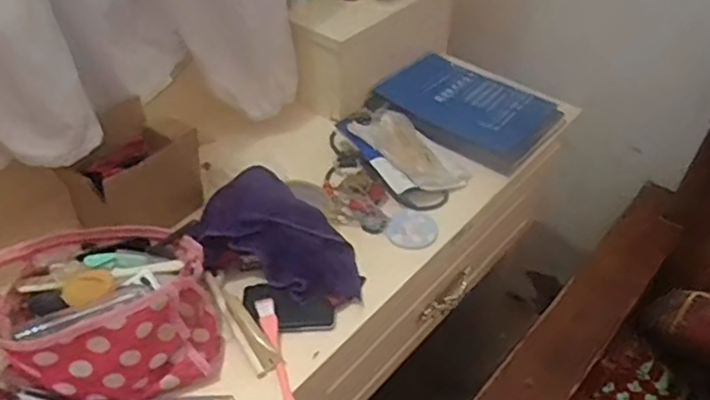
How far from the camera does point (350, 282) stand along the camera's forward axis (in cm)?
70.9

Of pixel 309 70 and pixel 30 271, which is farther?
pixel 309 70

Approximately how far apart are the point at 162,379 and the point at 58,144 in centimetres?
24.7

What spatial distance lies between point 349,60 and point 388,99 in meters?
0.088

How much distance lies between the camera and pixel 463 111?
927 millimetres

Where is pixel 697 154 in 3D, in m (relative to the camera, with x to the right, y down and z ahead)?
(0.612, -0.082, 1.122)

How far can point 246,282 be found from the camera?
27.91 inches

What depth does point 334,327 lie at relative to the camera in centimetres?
67.2

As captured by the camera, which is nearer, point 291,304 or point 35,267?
point 35,267

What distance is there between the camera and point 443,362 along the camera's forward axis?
148.7cm

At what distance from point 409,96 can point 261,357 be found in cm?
46.3

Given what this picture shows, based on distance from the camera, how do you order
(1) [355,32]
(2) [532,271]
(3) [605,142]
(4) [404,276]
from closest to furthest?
(4) [404,276]
(1) [355,32]
(3) [605,142]
(2) [532,271]

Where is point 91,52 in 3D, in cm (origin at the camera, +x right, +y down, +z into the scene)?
(-26.2, -14.6, 67.7)

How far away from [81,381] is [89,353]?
0.096 ft

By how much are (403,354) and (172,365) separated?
1.081 ft

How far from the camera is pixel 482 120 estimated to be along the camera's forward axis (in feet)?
2.983

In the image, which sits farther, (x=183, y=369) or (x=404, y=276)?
(x=404, y=276)

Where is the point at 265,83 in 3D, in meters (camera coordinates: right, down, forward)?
(-0.117, -0.153, 0.877)

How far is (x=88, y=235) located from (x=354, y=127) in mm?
364

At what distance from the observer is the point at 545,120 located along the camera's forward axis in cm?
93.1

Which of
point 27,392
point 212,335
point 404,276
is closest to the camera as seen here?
point 27,392

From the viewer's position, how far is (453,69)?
98.2 centimetres

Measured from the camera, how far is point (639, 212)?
1.017 metres
